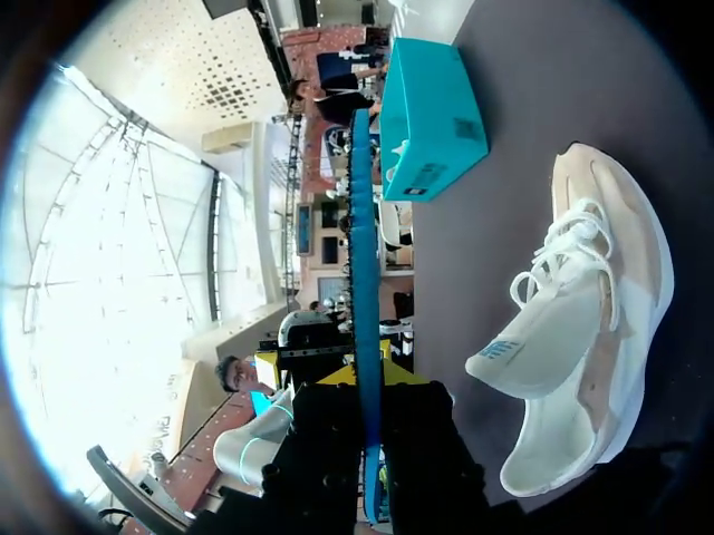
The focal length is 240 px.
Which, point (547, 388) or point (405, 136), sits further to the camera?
point (405, 136)

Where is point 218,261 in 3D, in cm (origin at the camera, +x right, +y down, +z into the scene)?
(-553.5, -45.0, 704.8)

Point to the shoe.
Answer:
(585, 333)

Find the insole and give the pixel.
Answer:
(362, 244)

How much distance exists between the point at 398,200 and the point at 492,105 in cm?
40.3

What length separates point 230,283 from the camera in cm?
734.1

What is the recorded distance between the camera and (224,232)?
23.187 feet

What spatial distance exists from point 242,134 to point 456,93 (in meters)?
8.199

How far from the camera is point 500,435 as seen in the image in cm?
28.3

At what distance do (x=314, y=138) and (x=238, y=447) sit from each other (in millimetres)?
7803

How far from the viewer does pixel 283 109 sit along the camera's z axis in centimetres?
558.1

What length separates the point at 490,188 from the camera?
342 mm

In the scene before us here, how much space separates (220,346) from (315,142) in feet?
22.633

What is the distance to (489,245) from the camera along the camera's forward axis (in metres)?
0.364

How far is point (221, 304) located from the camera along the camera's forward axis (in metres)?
7.136

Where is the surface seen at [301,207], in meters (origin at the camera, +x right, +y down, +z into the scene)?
(-2.298, -2.123, 7.083)

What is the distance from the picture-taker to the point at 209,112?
16.061 feet

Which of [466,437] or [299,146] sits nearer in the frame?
[466,437]

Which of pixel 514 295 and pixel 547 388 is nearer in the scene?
pixel 547 388
